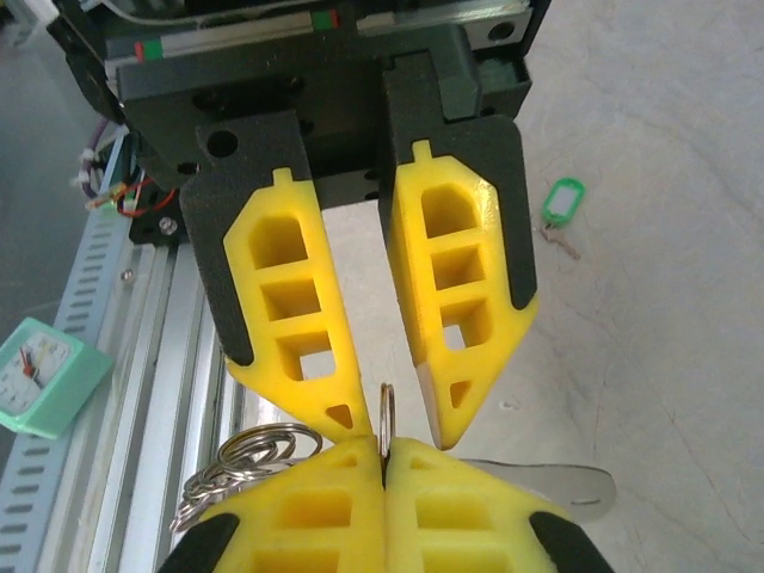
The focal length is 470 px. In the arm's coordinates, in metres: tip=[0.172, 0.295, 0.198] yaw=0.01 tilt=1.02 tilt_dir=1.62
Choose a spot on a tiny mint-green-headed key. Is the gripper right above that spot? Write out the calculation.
Tiny mint-green-headed key: pixel (561, 205)
Spot straight below the gripper: (409, 536)
Gap right in the picture: about 0.121 m
Gap up in the picture: about 0.214 m
Picture right, in the arm's axes = (cos(yaw), sin(yaw)) = (cos(0.01), sin(0.01)) = (1.000, 0.010)
Picture up, in the arm's axes = (-sin(yaw), cos(yaw)) = (-0.010, 1.000)
Move = gap right * picture right + gap up * picture up = 0.121 * (1.000, 0.010) + 0.214 * (-0.010, 1.000) = (0.119, 0.215) m
Goal = tip + move = (0.172, 0.295) + (0.119, 0.215) = (0.291, 0.510) m
Distance to move = sqrt(0.119^2 + 0.215^2) = 0.246 m
Lined up (within 0.02 m)? 0.246 >= 0.02, so no
